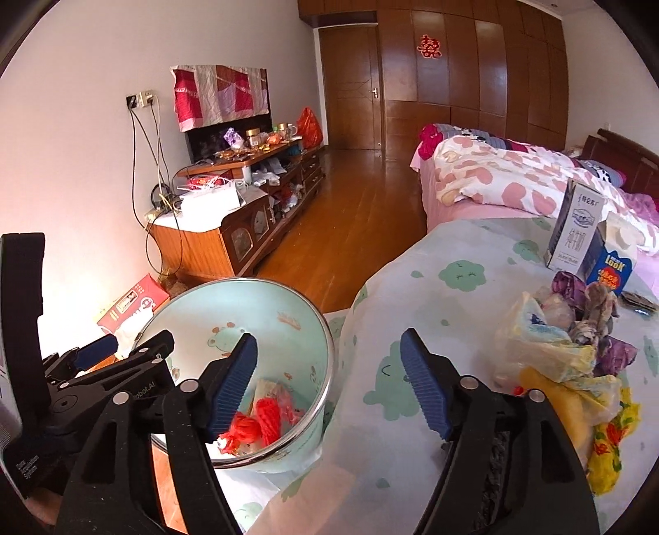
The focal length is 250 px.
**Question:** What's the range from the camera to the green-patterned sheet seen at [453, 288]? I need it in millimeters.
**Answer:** 238

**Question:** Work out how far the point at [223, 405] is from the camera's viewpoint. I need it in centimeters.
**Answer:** 7.2

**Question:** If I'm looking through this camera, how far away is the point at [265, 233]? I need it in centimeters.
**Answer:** 134.9

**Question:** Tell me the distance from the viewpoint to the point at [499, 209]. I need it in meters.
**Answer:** 0.706

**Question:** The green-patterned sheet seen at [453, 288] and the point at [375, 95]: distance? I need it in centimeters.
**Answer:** 381.0

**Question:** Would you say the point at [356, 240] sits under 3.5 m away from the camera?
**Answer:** Yes

